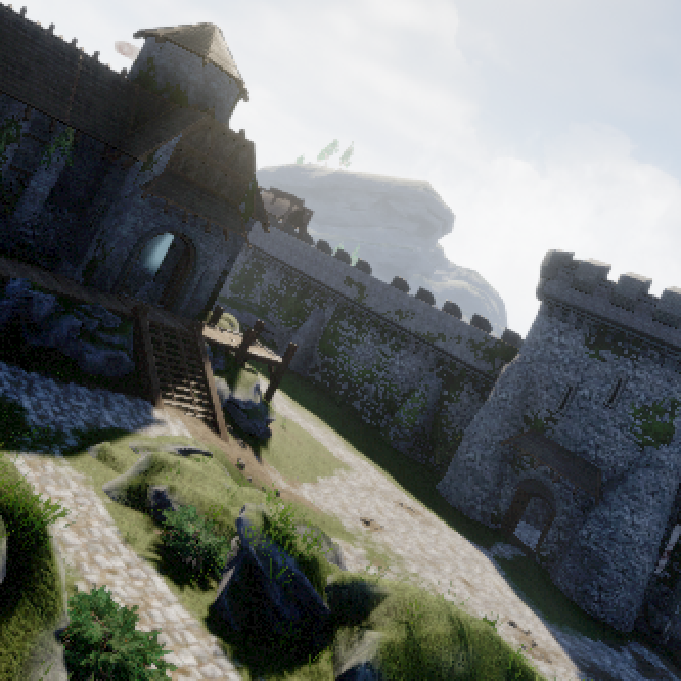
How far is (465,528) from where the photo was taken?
39295 mm

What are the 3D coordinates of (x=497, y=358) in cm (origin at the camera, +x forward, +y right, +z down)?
(4641, 1082, 86)

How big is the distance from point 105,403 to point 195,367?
7.19 metres

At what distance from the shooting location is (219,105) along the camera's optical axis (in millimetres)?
31789

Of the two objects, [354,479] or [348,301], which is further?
[348,301]

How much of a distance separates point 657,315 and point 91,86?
31860 mm

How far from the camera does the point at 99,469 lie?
714 inches

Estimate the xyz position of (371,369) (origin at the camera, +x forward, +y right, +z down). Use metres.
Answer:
(53.70, 2.39, 1.82)

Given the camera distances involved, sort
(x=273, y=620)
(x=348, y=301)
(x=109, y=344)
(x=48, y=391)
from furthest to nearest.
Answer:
(x=348, y=301) → (x=109, y=344) → (x=48, y=391) → (x=273, y=620)

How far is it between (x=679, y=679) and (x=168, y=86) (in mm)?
36999

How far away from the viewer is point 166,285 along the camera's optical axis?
32441 millimetres

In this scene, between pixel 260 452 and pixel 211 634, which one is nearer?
pixel 211 634

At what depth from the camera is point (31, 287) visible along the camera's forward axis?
74.1 ft

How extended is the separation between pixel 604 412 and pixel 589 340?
4.18 metres

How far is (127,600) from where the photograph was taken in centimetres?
1315

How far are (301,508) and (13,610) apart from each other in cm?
1921

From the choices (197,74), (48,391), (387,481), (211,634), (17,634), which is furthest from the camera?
(387,481)

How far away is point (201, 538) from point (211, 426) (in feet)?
37.8

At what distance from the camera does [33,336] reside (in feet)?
74.6

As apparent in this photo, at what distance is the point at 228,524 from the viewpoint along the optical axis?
17.5 meters

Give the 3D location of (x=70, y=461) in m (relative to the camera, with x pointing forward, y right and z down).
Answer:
(17.74, -7.04, 2.96)

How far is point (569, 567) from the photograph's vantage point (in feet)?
124

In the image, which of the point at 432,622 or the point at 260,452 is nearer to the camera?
the point at 432,622
